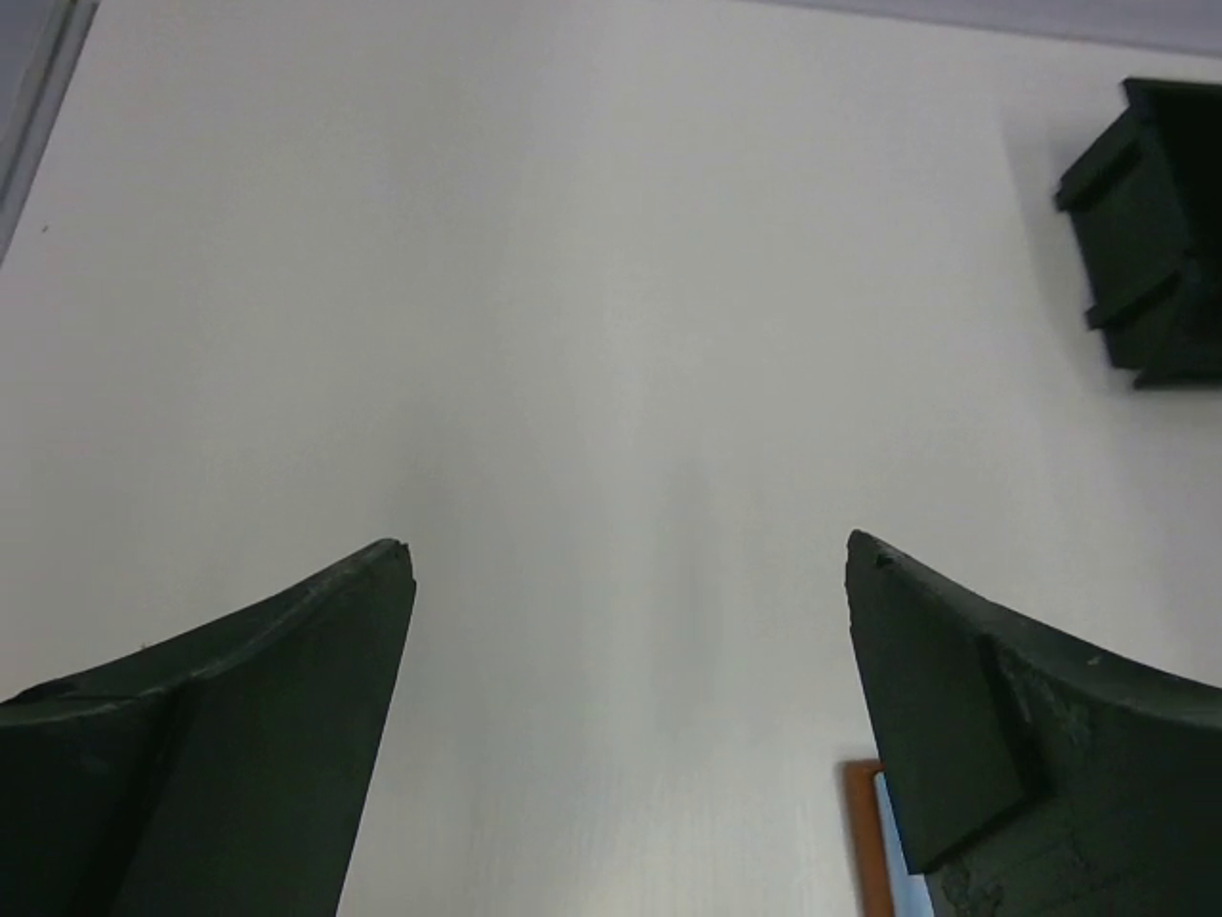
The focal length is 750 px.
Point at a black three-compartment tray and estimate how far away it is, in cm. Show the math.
Position in the image: (1156, 230)
Endpoints: (1137, 79), (1137, 386)
Size in the image = 386 − 79 = 307 px
Actual size ≈ 18.3 cm
Distance = focal length × actual size ÷ size in the image = 750 × 18.3 ÷ 307 = 44.7 cm
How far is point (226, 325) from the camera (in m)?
0.41
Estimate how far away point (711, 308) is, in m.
0.45
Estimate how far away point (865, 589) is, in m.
0.14
